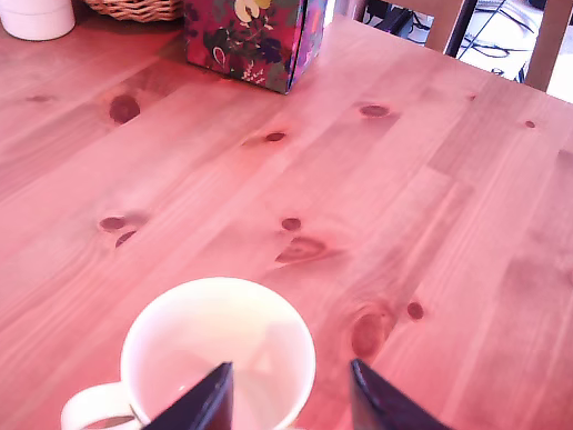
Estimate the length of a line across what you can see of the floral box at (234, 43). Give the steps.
Physical size: about 13.2 cm
Edge pixels: (187, 43), (319, 43)
Size in pixels = 319 - 187 = 132 px
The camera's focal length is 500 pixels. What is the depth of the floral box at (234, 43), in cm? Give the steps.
Depth = focal length * physical size / size in pixels = 500 * 13.2 / 132 = 50.0 cm
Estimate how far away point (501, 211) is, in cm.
40.4
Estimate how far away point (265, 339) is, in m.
0.250
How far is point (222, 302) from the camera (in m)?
0.243
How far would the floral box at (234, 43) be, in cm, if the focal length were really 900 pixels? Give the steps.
Depth = focal length * physical size / size in pixels = 900 * 13.2 / 132 = 90.0 cm
